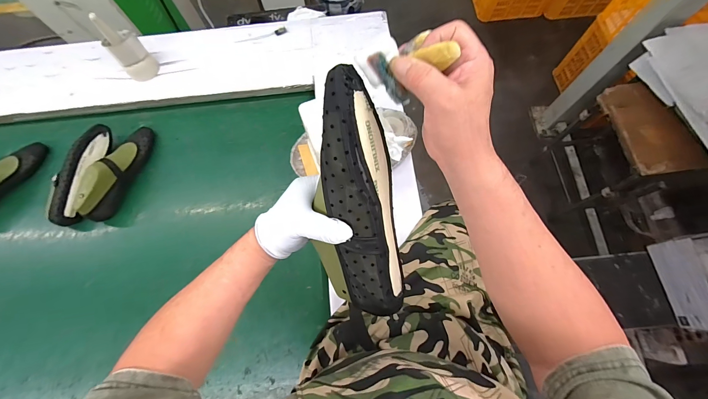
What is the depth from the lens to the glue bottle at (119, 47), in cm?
83.6
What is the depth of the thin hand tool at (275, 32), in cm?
93.7
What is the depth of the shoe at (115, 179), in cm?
83.3
